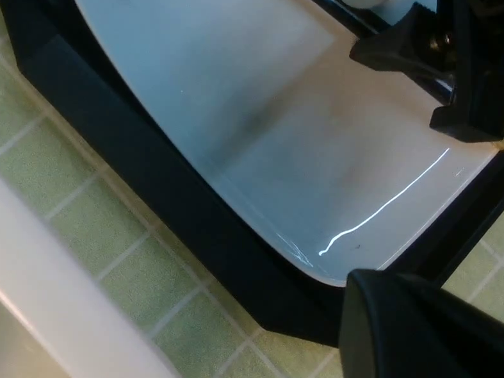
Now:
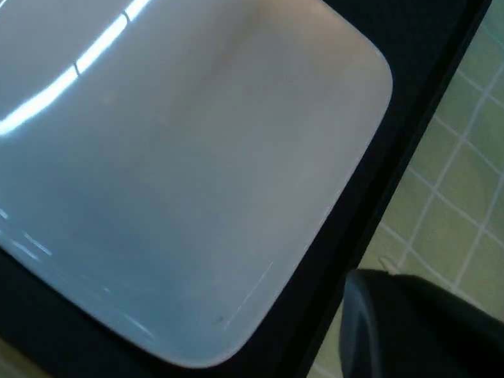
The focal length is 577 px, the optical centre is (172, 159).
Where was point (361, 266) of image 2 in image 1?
[497, 220]
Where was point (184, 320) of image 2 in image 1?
[326, 239]
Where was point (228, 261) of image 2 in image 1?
[376, 192]
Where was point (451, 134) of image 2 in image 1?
out of view
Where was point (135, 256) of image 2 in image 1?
[290, 172]
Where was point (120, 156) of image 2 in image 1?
[291, 71]
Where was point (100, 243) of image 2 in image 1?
[261, 154]
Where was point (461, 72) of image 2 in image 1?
out of view
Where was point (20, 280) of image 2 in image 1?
[189, 177]
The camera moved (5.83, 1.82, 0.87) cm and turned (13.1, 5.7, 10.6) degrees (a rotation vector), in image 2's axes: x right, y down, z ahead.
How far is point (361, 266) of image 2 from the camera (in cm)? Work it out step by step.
Same point in image 1: (497, 220)
Lens distortion: small
Corrected for the turn = (497, 220) rotated by (-13.1, -5.7, -10.6) degrees = (454, 295)
Parallax in x = 454 - 361 = 93 px
Pixels from centre = 454 - 172 = 282 px
Depth = (focal length * move right - pixels from centre * move ahead) / parallax = (577 * 5.83 - 282 * 0.87) / 93 = (3363.91 - 245.34) / 93 = 3118.57 / 93 = 33.5 cm
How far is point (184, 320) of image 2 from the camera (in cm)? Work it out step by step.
Same point in image 1: (326, 239)
Lens distortion: small
Corrected for the turn = (326, 239) rotated by (-13.1, -5.7, -10.6) degrees = (297, 350)
Parallax in x = 297 - 184 = 113 px
Pixels from centre = 297 - 172 = 125 px
Depth = (focal length * move right - pixels from centre * move ahead) / parallax = (577 * 5.83 - 125 * 0.87) / 113 = (3363.91 - 108.75) / 113 = 3255.16 / 113 = 28.8 cm
